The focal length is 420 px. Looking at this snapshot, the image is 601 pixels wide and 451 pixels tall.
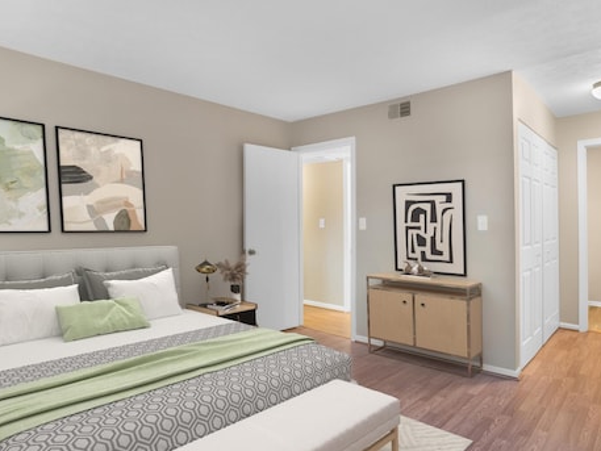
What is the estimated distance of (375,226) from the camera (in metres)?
4.47

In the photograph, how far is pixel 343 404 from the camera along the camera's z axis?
2.06 meters

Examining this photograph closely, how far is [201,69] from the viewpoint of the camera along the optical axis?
11.2ft

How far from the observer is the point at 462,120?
3.84 m

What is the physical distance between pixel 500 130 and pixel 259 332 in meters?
2.61

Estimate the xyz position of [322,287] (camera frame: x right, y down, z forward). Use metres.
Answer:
(0.32, 0.91, 6.30)

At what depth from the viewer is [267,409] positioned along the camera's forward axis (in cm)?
199

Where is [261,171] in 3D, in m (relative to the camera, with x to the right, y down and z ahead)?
(-0.45, -0.61, 4.71)

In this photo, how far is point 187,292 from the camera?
4.09 metres

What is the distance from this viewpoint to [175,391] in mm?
1874

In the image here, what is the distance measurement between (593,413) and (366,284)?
2.13 m

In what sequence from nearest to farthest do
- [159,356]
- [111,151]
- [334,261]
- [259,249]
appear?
[159,356] < [111,151] < [259,249] < [334,261]

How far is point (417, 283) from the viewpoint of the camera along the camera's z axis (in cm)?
405

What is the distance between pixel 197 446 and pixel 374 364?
256cm

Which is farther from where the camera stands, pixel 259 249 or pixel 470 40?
pixel 259 249

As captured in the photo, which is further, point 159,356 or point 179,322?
point 179,322

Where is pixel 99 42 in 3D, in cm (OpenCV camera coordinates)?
(-142, -129, 288)

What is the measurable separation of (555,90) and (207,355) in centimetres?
397

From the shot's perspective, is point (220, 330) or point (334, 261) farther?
point (334, 261)

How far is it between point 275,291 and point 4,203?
9.14ft

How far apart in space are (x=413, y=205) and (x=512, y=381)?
5.61 ft

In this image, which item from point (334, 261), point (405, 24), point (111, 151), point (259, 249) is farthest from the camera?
point (334, 261)

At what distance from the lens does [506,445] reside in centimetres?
255
